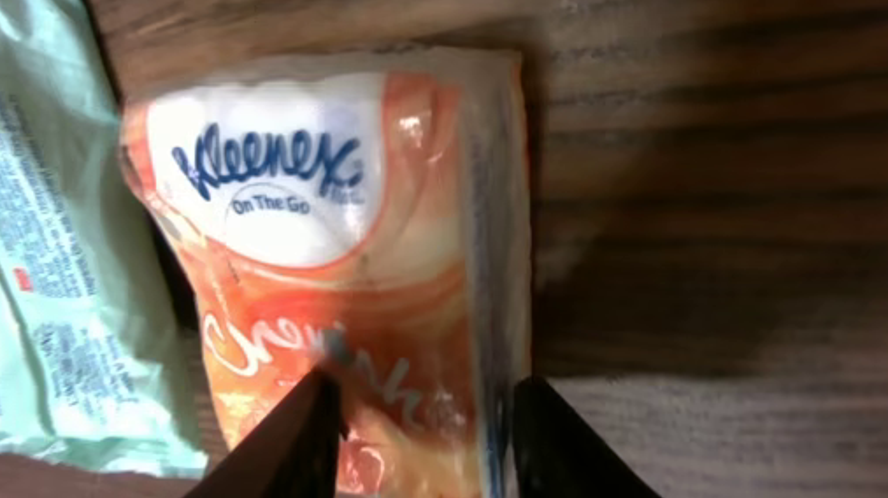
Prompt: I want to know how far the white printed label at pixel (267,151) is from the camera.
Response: 74mm

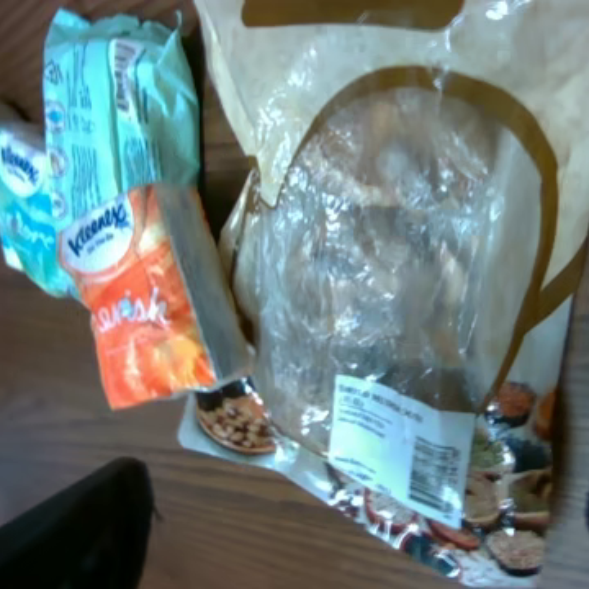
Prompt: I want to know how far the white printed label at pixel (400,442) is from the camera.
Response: 167mm

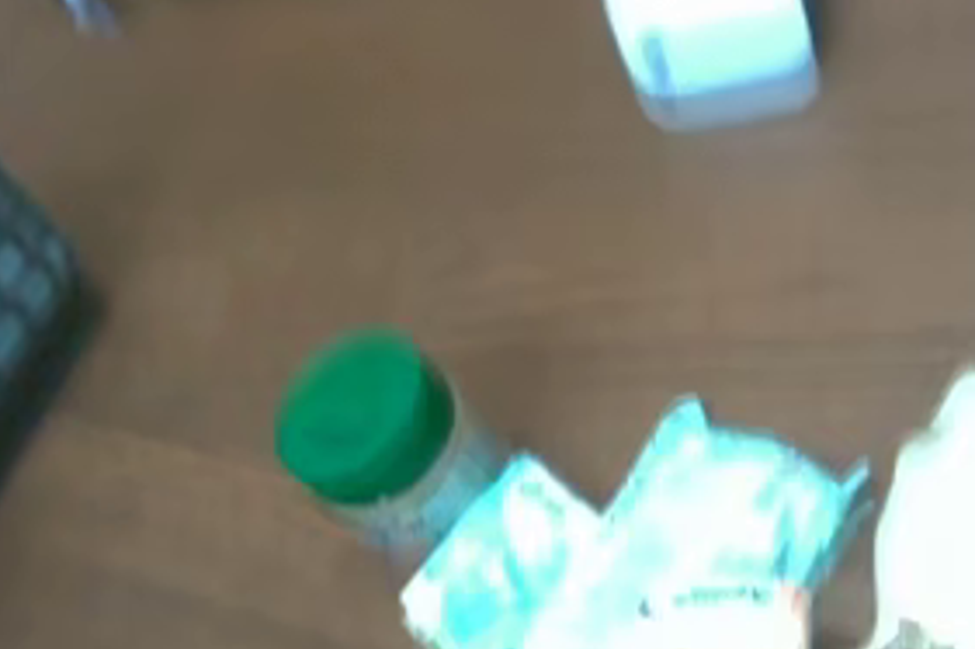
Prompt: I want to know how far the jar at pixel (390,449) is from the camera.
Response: 398mm

